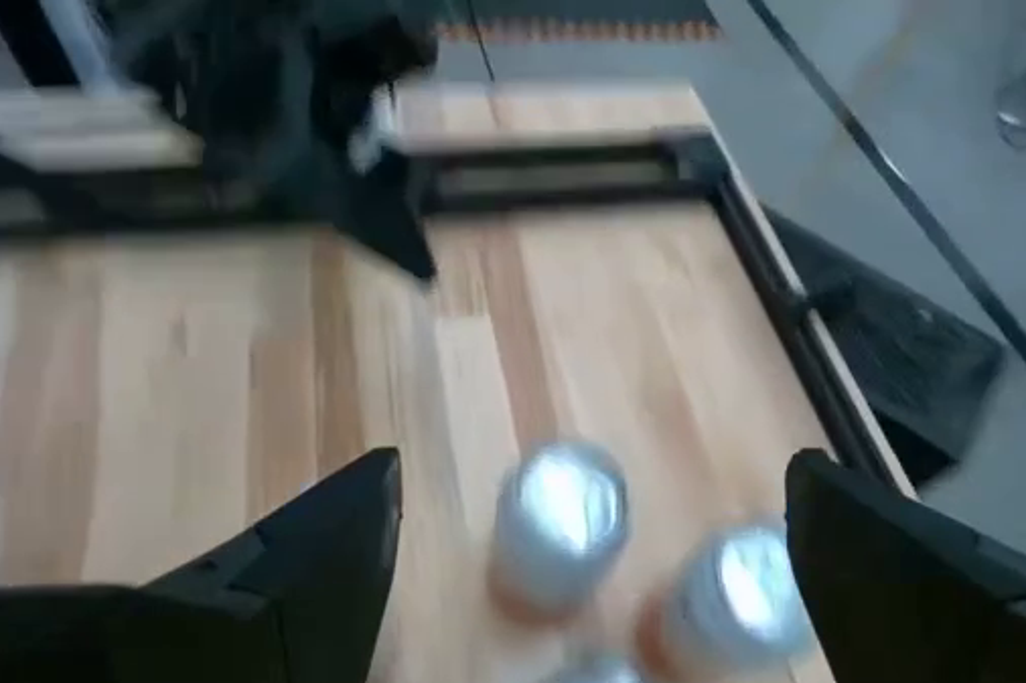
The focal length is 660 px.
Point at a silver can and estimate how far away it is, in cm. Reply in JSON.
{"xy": [560, 507], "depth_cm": 29.0}
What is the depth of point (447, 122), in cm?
62.0
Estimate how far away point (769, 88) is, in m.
2.45
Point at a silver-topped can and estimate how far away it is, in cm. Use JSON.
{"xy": [726, 625], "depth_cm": 28.2}
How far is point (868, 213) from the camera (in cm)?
209.1
